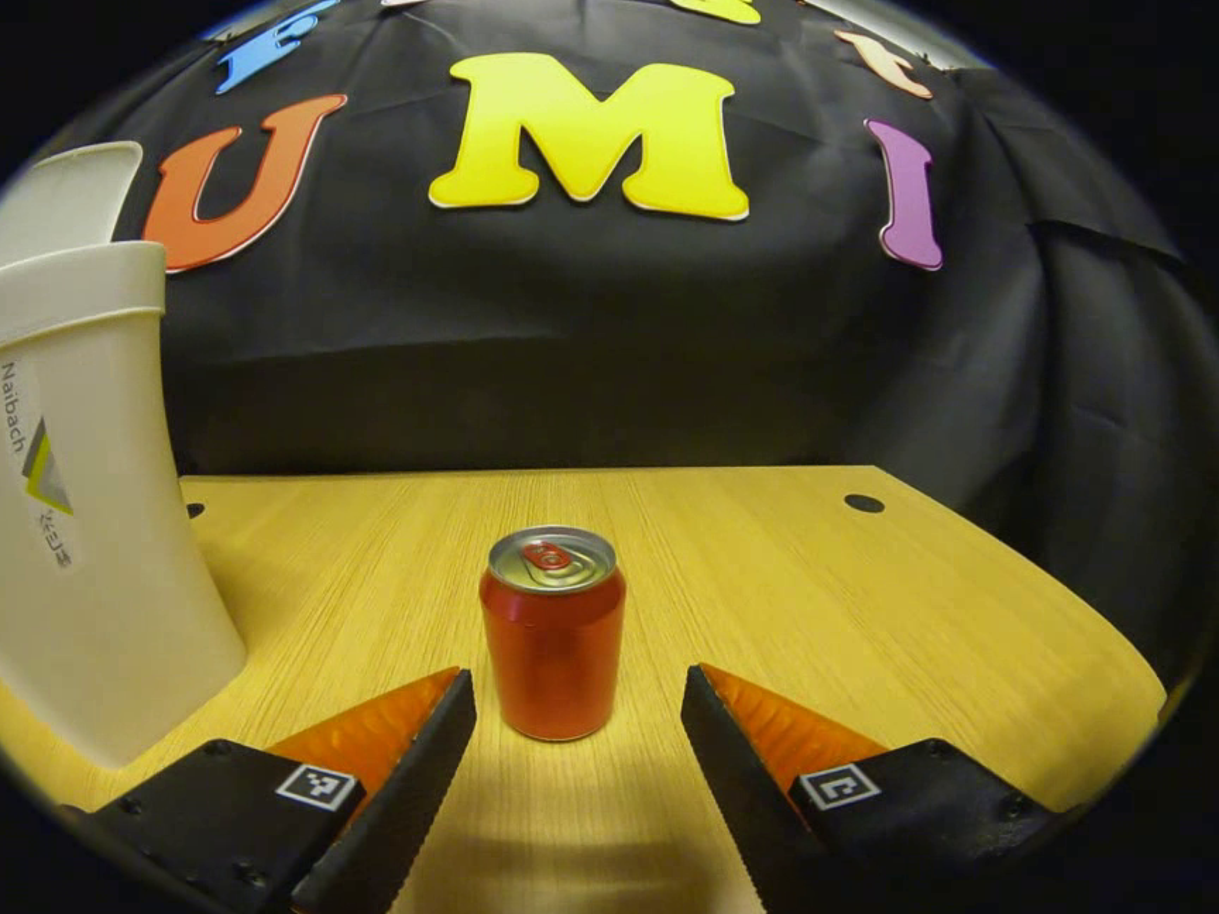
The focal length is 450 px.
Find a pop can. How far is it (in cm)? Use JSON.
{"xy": [552, 634], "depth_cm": 16.1}
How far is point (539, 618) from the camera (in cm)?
16.0
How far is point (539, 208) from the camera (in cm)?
36.6
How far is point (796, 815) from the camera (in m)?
0.06
